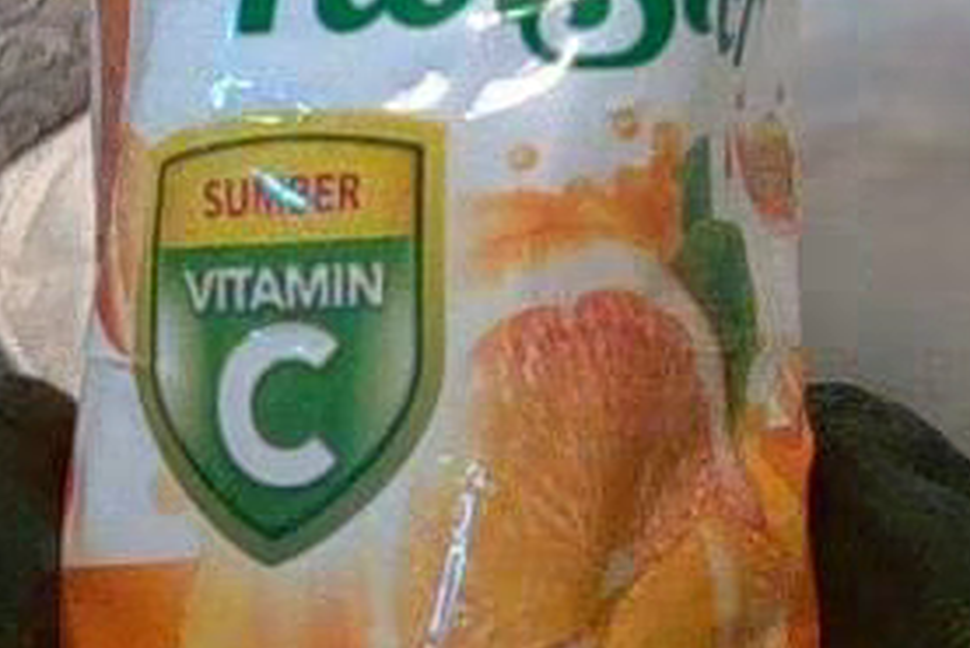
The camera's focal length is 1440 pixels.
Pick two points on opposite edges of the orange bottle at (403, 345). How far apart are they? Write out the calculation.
Actual size: about 3.8 cm
Edges: (93, 341), (797, 351)
Apparent size = sqrt((797 - 93)^2 + (351 - 341)^2) = 704 px
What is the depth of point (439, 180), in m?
0.07
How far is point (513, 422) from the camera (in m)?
0.07
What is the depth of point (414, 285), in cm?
7.0
